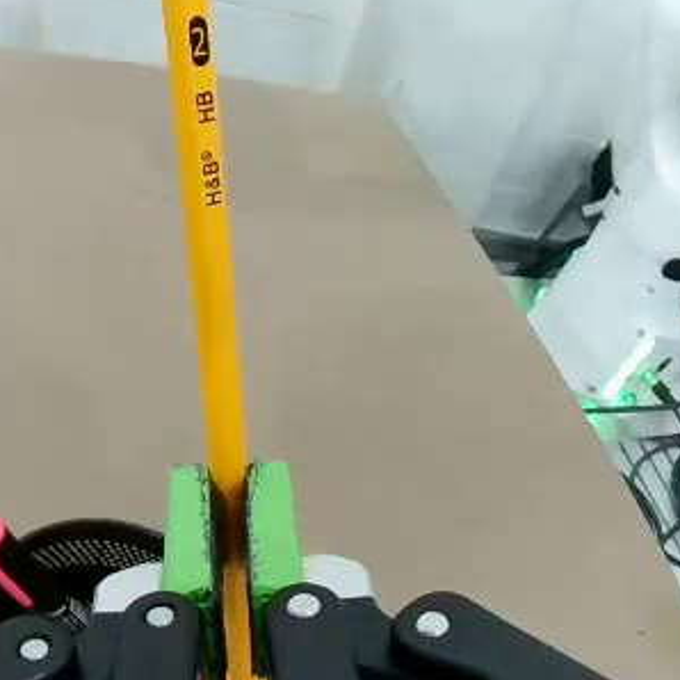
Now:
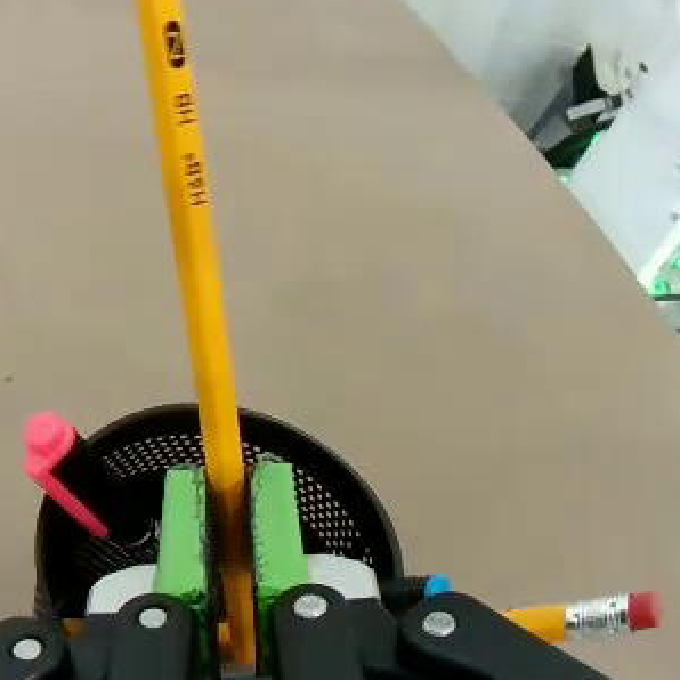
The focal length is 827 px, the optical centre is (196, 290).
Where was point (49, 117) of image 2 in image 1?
[49, 240]
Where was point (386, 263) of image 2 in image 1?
[332, 384]
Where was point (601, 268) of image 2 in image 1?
[541, 389]
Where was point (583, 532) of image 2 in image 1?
hidden
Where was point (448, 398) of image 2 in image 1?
[368, 506]
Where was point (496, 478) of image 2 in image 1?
[401, 578]
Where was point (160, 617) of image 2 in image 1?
on the gripper
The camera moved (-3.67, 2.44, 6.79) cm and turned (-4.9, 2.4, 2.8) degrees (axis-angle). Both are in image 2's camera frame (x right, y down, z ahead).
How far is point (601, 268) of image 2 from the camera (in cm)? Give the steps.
Match in image 1: (541, 389)
Lens distortion: too large to triangulate
Depth by eye ≈ 46.7 cm
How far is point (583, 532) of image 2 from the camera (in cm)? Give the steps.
Match in image 1: hidden, so can't triangulate
Depth by eye ≈ 31.9 cm
